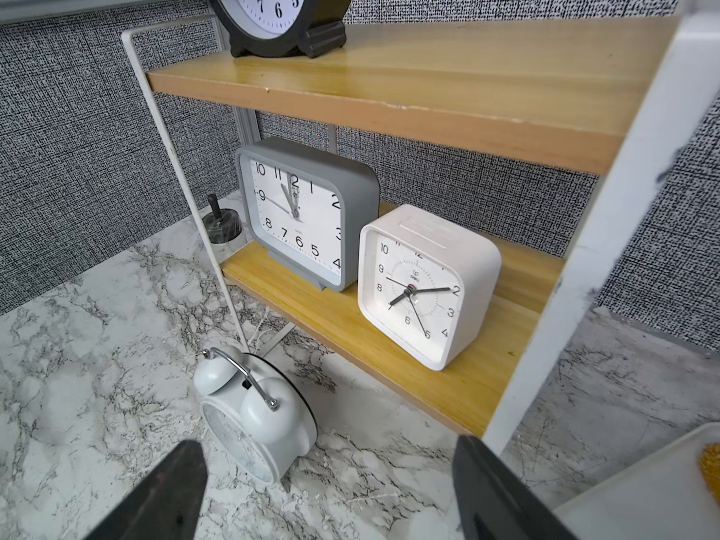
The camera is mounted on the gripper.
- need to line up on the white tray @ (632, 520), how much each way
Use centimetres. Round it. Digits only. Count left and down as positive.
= [-27, 23]
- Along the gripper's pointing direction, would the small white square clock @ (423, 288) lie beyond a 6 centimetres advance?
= yes
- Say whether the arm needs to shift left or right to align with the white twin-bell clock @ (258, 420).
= left
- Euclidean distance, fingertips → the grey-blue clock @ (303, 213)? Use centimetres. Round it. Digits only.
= 23
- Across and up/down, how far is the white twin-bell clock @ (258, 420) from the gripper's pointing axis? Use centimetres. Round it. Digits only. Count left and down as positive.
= [6, 13]
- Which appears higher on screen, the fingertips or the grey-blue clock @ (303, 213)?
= the grey-blue clock @ (303, 213)
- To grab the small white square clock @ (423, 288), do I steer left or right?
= right
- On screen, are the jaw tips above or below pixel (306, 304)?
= below
